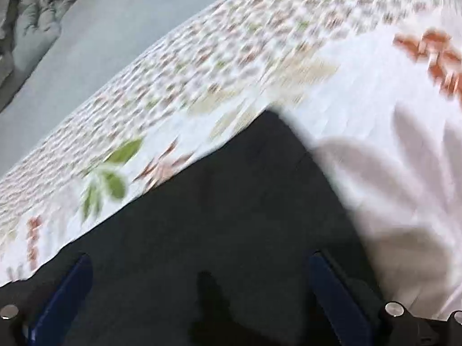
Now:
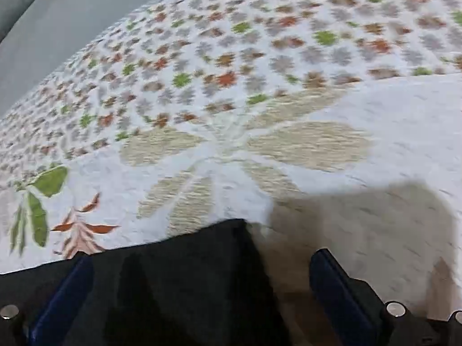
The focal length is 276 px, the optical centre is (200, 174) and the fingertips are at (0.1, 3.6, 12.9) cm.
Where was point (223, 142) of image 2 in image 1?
[256, 88]
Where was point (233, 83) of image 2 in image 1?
[254, 59]
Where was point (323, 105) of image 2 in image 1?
[307, 58]
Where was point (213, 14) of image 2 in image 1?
[232, 25]
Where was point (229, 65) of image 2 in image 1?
[249, 51]
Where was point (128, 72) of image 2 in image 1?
[179, 68]
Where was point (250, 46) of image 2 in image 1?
[260, 38]
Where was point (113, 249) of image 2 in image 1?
[192, 164]
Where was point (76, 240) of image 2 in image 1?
[159, 175]
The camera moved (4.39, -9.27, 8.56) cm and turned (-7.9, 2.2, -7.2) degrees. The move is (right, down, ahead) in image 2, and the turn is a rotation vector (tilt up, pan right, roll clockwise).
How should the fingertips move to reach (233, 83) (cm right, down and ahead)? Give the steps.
Same point in image 1: (254, 59)
Lens distortion: too large to triangulate
Depth by eye ≈ 16.9 cm
Right of the camera ≈ 2.1 cm
Down from the camera ≈ -5.9 cm
Offset = (right, down, depth) − fingertips = (2.1, -5.9, 16.9) − (0.1, 3.6, 12.9) = (2.0, -9.5, 4.0) cm
Between the fingers? no
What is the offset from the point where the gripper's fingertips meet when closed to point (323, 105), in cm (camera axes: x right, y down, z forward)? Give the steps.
Same point in image 1: (307, 58)
Lens distortion: too large to triangulate
Depth by eye ≈ 13.7 cm
Right of the camera ≈ 6.7 cm
Down from the camera ≈ -3.8 cm
Offset = (right, down, depth) − fingertips = (6.7, -3.8, 13.7) − (0.1, 3.6, 12.9) = (6.6, -7.4, 0.8) cm
Between the fingers? no
